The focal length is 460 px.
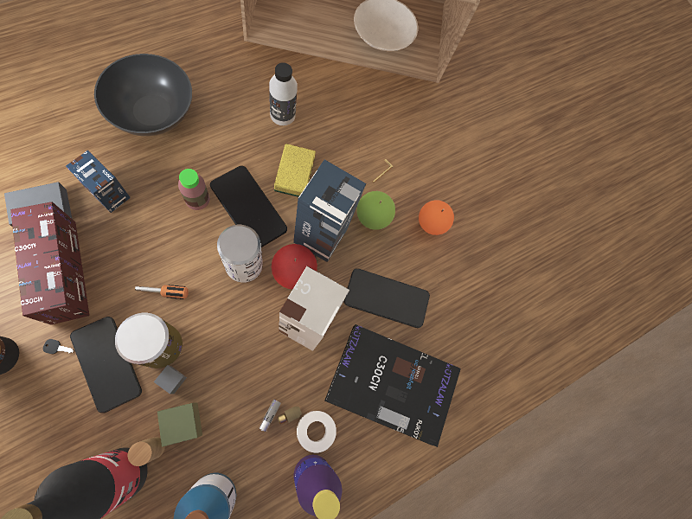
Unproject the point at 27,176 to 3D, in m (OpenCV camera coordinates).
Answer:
(-0.566, -0.147, 0.814)

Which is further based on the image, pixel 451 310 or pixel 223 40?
pixel 223 40

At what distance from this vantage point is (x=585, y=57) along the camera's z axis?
1.08 m

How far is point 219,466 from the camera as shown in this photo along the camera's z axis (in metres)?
0.73

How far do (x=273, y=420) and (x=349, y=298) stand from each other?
0.796ft

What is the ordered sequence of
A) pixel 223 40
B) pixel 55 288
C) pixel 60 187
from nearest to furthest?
pixel 55 288 → pixel 60 187 → pixel 223 40

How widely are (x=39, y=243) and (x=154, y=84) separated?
0.38 m

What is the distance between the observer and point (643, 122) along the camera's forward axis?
3.451 feet

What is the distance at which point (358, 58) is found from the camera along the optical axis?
38.66 inches

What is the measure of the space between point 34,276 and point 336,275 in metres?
0.47

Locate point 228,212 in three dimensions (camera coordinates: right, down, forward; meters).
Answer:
(-0.215, -0.086, 0.840)

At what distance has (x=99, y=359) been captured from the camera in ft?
2.42

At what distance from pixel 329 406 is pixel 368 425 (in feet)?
0.24

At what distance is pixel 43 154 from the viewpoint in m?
0.83

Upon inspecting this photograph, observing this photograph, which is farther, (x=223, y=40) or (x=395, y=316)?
(x=223, y=40)

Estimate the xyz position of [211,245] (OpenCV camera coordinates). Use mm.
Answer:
(-242, -26, 826)

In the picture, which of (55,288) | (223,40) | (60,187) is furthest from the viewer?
(223,40)

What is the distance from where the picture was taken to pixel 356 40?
99.5 cm

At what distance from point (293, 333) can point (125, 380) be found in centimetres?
28.1

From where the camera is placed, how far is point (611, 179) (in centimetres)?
99.3

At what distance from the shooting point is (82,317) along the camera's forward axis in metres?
0.76

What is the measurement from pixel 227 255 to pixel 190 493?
0.33 meters
